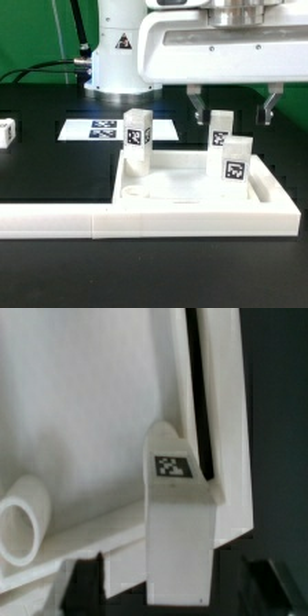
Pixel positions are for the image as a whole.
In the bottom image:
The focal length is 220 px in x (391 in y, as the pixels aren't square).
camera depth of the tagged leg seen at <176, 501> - 10.1 cm.
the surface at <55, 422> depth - 17.5 cm.
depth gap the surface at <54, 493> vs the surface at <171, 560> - 8.1 cm.
